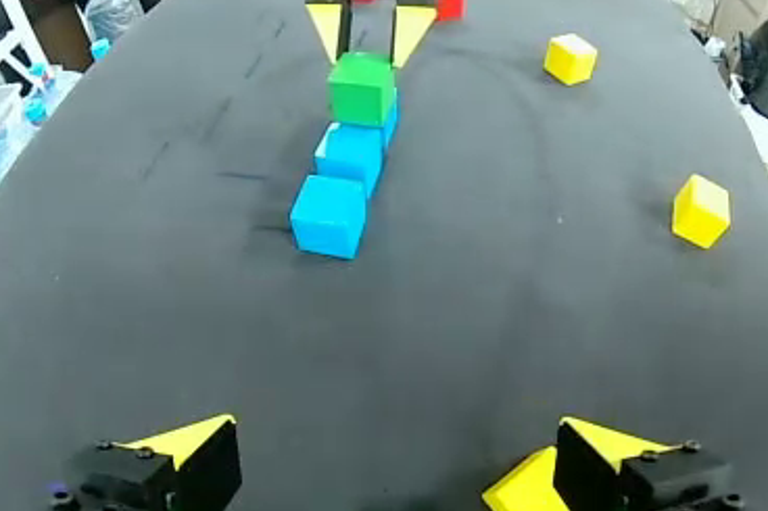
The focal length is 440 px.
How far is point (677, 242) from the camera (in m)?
0.242
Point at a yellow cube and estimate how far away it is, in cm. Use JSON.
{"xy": [702, 213], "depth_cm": 22.1}
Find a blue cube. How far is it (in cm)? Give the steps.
Pixel: (326, 211)
Edge pixels: (320, 254), (335, 178)
Apparent span = √((335 − 320)² + (254 − 178)²) = 77 px
Actual span ≈ 4.0 cm
Distance = focal length × actual span / apparent span = 440 × 4.0 / 77 = 22.9 cm
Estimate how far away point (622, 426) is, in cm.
18.5
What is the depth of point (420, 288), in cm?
22.5
